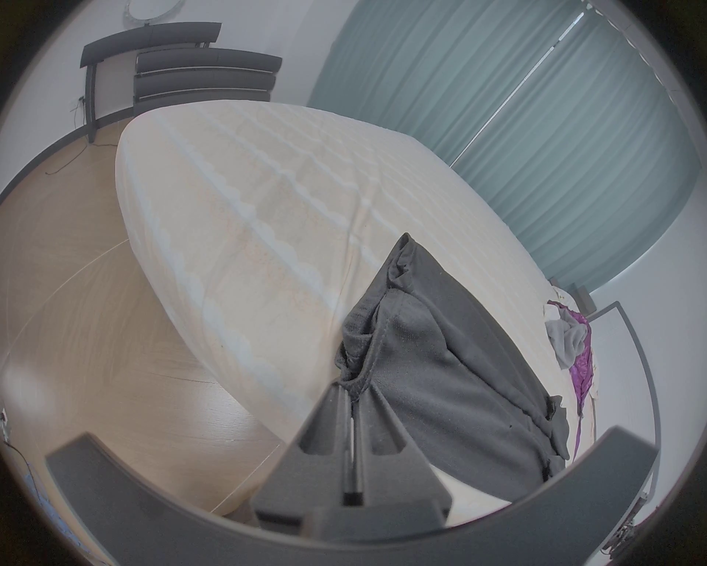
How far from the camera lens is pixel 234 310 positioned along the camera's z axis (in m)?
0.116

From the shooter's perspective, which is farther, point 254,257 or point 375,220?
point 375,220

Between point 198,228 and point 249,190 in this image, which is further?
point 249,190

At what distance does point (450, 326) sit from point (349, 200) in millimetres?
196

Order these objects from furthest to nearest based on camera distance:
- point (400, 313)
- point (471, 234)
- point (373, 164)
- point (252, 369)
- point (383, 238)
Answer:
point (471, 234), point (373, 164), point (383, 238), point (400, 313), point (252, 369)

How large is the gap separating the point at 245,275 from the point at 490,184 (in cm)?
177.7

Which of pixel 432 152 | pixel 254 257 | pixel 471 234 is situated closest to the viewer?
pixel 254 257

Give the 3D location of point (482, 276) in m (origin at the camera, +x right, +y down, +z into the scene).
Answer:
(0.256, -0.012, 0.334)

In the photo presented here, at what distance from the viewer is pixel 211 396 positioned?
1.203 ft

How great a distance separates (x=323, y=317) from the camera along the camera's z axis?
142 mm

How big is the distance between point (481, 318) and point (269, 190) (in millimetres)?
300

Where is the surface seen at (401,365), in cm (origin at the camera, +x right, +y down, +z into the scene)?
(3.9, 6.8, 14.7)

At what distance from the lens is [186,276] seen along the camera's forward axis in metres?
0.113

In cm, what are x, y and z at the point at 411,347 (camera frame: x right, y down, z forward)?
(5.1, 5.7, 15.8)

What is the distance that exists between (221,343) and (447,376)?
0.641 feet

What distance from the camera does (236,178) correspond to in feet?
0.558

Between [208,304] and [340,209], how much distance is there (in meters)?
0.173

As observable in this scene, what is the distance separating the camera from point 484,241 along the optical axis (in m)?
0.473

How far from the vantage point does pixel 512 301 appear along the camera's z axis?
0.359 m

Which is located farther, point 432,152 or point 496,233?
point 432,152

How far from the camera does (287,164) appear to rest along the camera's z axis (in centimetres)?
22.5

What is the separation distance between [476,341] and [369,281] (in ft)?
0.512

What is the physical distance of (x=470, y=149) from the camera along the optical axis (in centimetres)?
117.8
